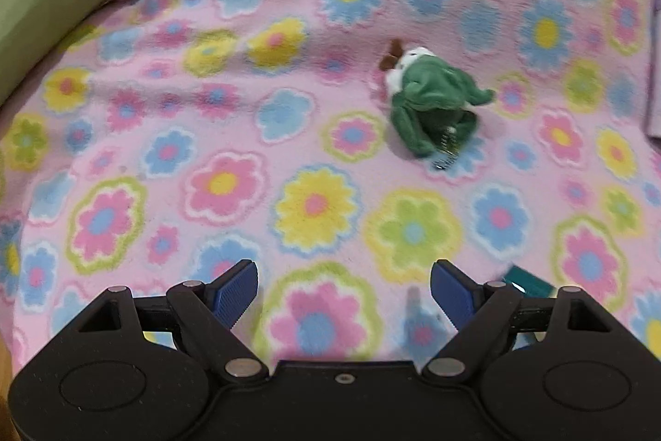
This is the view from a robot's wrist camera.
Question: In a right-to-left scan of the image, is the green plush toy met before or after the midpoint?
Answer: before

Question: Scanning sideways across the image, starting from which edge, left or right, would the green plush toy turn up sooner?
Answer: right

